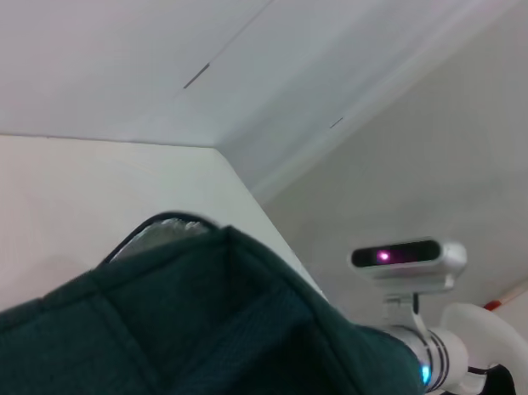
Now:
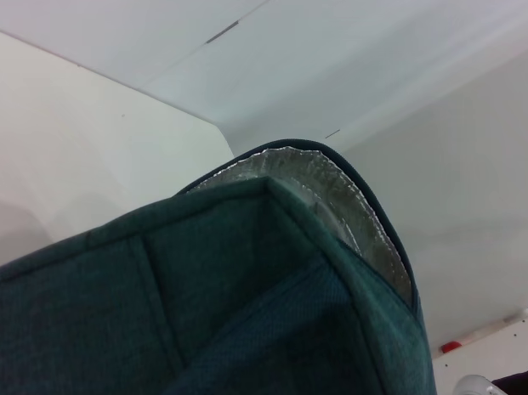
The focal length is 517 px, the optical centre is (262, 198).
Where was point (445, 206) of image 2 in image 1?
[463, 171]
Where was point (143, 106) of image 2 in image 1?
[139, 154]
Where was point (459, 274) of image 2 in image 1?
[488, 235]
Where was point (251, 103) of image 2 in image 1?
[244, 120]
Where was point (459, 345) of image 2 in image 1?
[500, 303]
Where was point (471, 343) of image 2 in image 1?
[511, 300]
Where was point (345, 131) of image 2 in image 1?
[349, 117]
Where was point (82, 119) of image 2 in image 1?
[80, 189]
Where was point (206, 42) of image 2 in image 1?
[184, 87]
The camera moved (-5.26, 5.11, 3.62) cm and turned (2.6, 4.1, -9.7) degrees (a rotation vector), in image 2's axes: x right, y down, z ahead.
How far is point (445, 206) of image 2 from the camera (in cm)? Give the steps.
Match in image 1: (463, 171)
Lens distortion: small
With the camera's turn undone = (463, 171) rotated by (-2.6, -4.1, 9.7) degrees = (421, 225)
Disparity in x = 421 - 445 = -24 px
Pixels from centre = 421 - 262 = 159 px
Depth = (focal length × move right - pixels from centre × move ahead) / disparity = (517 × (-5.26) - 159 × 3.62) / (-24) = (-2719.42 - 575.58) / (-24) = -3295 / (-24) = 137.3 cm
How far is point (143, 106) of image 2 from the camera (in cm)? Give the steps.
Match in image 1: (139, 154)
Lens distortion: small
With the camera's turn undone = (139, 154) rotated by (-2.6, -4.1, 9.7) degrees = (107, 153)
Disparity in y = 153 - 106 = 47 px
Pixels from centre = 153 - 198 = -45 px
Depth = (focal length × move down - pixels from centre × move ahead) / disparity = (517 × 5.11 - (-45) × 3.62) / 47 = (2641.87 - (-162.9)) / 47 = 2804.77 / 47 = 59.7 cm
